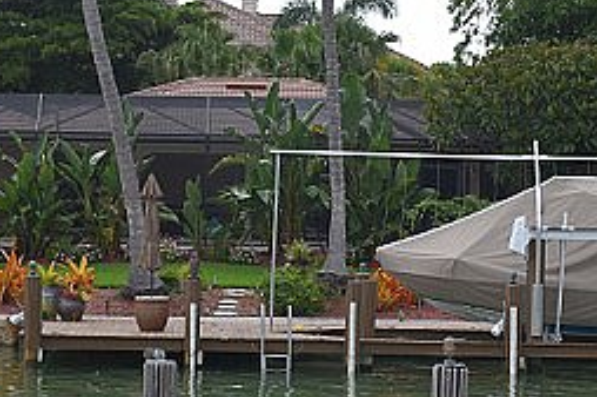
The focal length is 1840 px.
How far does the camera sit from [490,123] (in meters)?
36.3

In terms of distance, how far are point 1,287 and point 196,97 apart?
14.7 metres

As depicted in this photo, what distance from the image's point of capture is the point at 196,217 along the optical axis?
3522cm

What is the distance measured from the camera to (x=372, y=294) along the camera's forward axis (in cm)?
2459

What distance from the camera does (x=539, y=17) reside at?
46.3 metres

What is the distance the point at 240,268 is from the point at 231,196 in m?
1.44

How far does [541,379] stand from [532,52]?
13640 mm

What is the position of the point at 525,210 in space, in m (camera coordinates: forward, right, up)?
(25.85, 3.19, -0.16)

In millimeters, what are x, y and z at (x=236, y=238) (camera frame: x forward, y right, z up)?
(35913, -1215, -779)

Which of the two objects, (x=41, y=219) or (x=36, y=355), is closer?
(x=36, y=355)

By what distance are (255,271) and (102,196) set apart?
3647mm

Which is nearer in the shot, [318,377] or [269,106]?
[318,377]

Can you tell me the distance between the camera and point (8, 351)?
25.5 m

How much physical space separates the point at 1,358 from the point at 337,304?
6400mm

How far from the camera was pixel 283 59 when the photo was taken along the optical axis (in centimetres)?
5484

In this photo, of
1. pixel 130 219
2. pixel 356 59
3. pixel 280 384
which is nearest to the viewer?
pixel 280 384

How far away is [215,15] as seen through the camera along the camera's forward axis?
61663 mm

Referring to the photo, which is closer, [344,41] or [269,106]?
[269,106]

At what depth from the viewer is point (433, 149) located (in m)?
40.0

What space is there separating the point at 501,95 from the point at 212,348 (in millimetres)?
13679

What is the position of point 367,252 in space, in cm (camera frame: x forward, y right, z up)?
(3451, 130, -101)

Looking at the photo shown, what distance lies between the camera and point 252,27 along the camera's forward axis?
237 feet

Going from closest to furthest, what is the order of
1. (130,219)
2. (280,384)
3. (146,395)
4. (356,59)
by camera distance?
(146,395) < (280,384) < (130,219) < (356,59)
